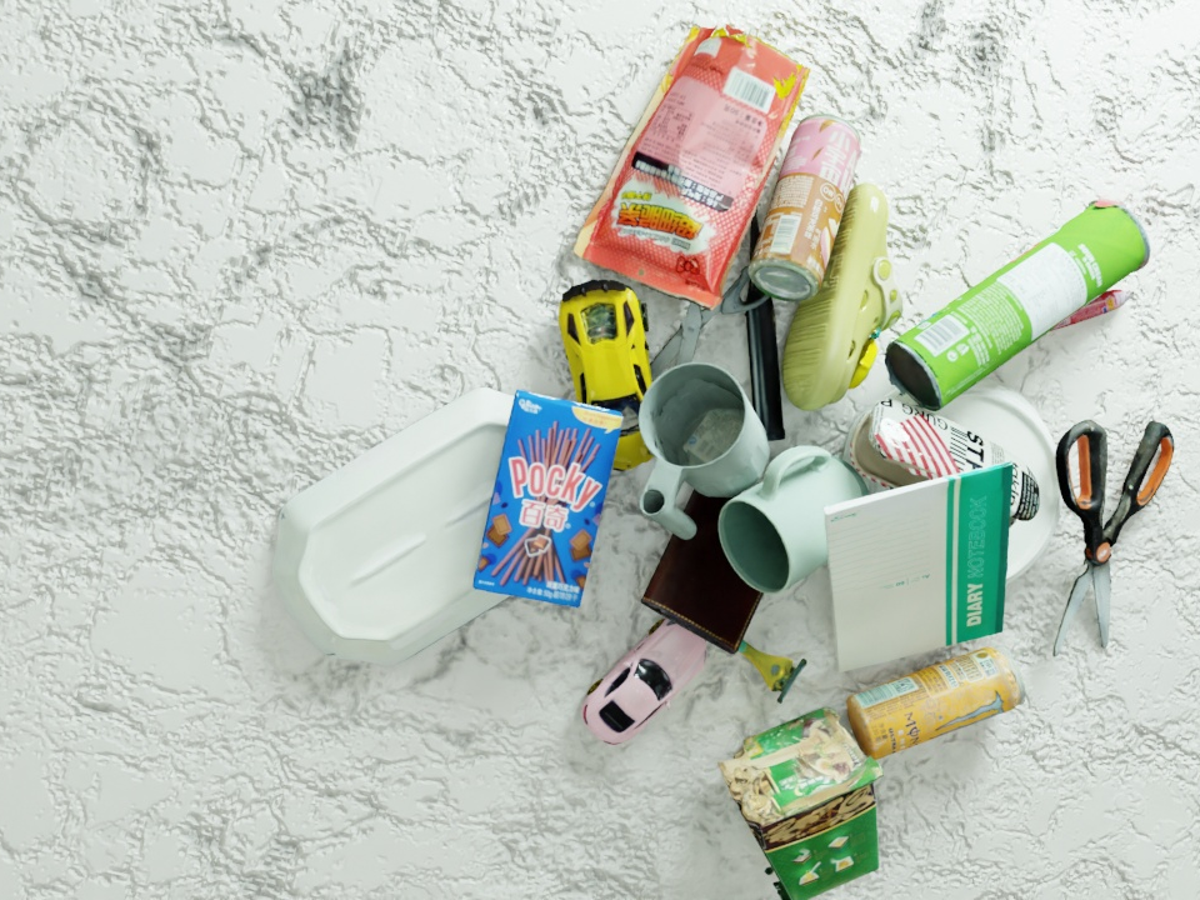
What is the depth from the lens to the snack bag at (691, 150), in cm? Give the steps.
Edges: (744, 32), (642, 283)
True span parallel to the image plane ≈ 21.3 cm
Span in pixels = √((744 − 642)² + (283 − 32)²) = 271 px
Focal length ≈ 1150 px
Depth = focal length × true span / span in pixels = 1150 × 21.3 / 271 = 90.4 cm
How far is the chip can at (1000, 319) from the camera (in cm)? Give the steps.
Edges: (898, 388), (1136, 220)
True span parallel to the image plane ≈ 24.0 cm
Span in pixels = √((1136 − 898)² + (388 − 220)²) = 291 px
Depth = focal length × true span / span in pixels = 1150 × 24.0 / 291 = 94.8 cm
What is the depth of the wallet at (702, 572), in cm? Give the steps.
Edges: (726, 500), (667, 619)
True span parallel to the image plane ≈ 11.0 cm
Span in pixels = √((726 − 667)² + (619 − 500)²) = 133 px
Depth = focal length × true span / span in pixels = 1150 × 11.0 / 133 = 95.1 cm
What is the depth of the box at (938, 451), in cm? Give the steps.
Edges: (847, 444), (1039, 486)
True span parallel to the image plane ≈ 16.1 cm
Span in pixels = √((1039 − 847)² + (486 − 444)²) = 197 px
Depth = focal length × true span / span in pixels = 1150 × 16.1 / 197 = 94.0 cm
